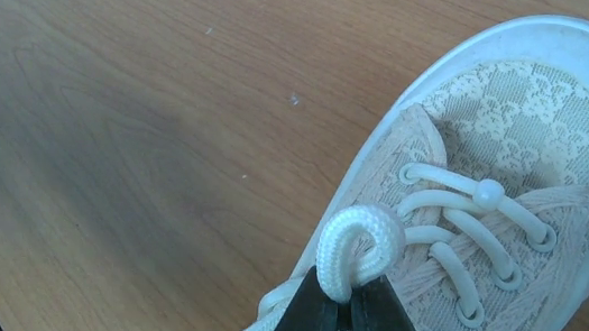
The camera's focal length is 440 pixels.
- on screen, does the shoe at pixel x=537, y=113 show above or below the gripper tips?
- The shoe at pixel x=537, y=113 appears above the gripper tips in the photo.
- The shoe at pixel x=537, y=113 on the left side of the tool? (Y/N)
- N
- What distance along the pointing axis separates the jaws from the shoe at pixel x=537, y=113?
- 69 millimeters more.
